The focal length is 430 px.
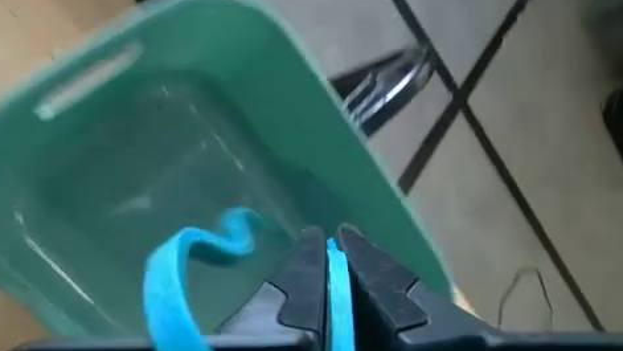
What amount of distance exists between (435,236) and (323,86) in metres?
1.559

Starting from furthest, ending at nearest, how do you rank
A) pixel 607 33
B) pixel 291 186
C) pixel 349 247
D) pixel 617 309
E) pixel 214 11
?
pixel 607 33, pixel 617 309, pixel 291 186, pixel 214 11, pixel 349 247

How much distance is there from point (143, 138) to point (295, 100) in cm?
5.9

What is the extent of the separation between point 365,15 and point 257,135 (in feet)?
4.746

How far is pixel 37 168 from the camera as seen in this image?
0.130 metres

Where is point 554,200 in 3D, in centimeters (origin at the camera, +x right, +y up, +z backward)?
(121.8, -12.6, -219.5)

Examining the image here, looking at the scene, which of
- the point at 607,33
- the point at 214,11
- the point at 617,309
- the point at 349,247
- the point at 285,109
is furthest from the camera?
the point at 607,33

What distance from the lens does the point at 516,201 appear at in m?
1.970

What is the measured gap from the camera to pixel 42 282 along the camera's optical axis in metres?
0.132

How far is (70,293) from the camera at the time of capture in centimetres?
13.7

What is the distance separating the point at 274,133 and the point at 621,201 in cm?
317.1

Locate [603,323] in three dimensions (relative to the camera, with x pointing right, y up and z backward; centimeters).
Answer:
(158.3, -80.3, -238.5)

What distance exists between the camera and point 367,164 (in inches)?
5.94

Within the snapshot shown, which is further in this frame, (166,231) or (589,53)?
(589,53)

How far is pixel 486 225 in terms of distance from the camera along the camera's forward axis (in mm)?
1808

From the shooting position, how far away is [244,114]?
0.166 metres

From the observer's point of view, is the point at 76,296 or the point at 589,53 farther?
the point at 589,53

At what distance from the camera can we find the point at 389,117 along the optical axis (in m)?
0.177

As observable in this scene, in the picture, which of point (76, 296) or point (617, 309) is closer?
point (76, 296)

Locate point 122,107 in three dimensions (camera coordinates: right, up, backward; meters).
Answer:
(-0.067, 0.024, -0.149)

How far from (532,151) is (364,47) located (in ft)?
3.723

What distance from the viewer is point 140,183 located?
0.154m

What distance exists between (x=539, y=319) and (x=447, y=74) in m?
1.194
